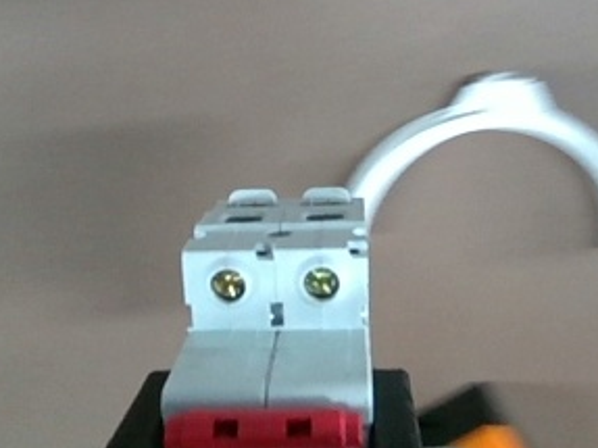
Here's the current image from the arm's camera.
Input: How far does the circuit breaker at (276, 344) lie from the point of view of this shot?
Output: Its depth is about 155 mm.
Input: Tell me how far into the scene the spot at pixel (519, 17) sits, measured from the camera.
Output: That's 305 mm.
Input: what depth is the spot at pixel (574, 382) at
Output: The spot at pixel (574, 382) sits about 368 mm away.
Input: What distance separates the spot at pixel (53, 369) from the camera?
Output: I'd estimate 370 mm.
